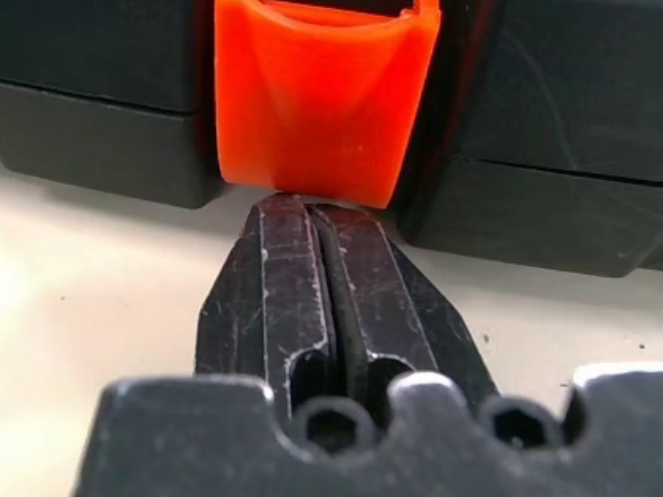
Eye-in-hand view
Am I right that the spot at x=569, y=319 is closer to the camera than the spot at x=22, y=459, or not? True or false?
false
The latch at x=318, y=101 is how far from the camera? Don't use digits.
eight centimetres
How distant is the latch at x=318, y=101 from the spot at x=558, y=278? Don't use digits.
six centimetres
